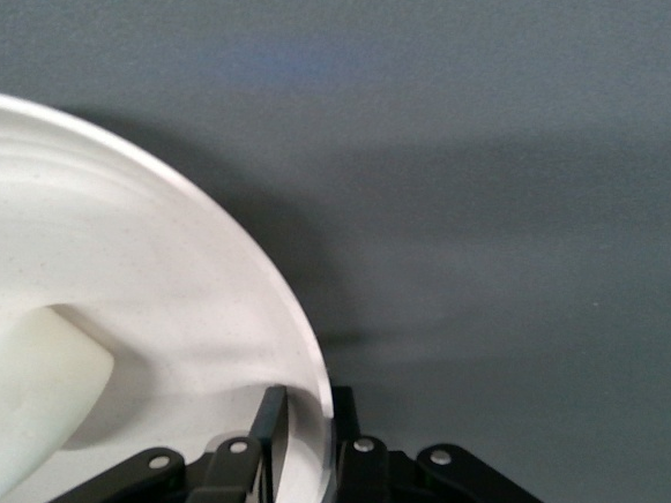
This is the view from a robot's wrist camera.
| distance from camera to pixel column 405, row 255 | 14.6 centimeters |
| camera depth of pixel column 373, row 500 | 8.8 centimeters |
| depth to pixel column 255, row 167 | 13.5 centimeters |
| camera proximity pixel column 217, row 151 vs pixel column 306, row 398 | pixel column 217, row 151 |
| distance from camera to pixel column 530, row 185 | 13.9 centimeters |
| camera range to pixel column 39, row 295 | 15.1 centimeters |
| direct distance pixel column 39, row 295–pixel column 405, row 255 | 12.5 centimeters |
